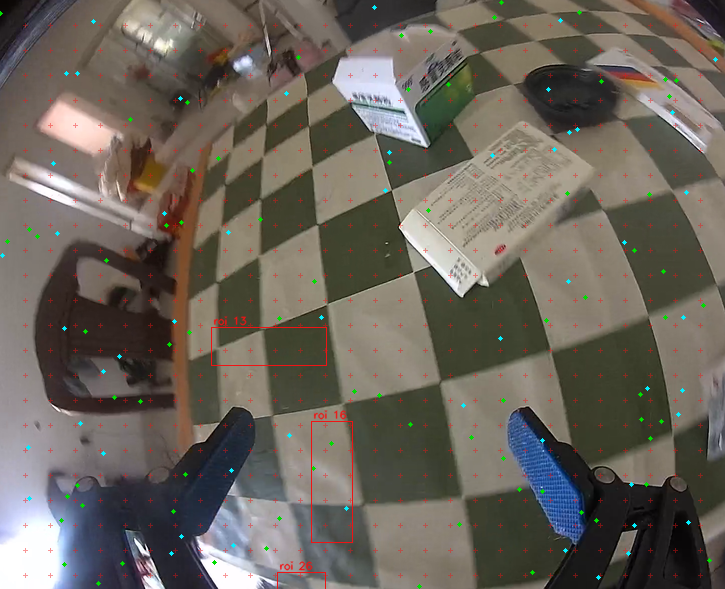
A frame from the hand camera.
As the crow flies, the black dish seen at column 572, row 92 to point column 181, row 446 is 0.513 meters.
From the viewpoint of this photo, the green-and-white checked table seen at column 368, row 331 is 0.199 meters away.
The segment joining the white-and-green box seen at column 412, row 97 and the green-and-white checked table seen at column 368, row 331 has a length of 0.174 meters.
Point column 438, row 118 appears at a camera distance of 0.214 meters.
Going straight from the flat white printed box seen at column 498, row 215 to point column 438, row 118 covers 0.103 meters.
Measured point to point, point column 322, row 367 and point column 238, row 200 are 0.234 meters apart.
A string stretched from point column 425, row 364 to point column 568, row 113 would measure 0.228 meters.
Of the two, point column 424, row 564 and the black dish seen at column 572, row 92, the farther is the black dish seen at column 572, row 92.
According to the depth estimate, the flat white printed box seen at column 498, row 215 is 0.179 meters from the camera.
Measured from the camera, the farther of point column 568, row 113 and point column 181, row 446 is point column 181, row 446.
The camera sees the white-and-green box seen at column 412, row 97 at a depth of 0.192 meters.
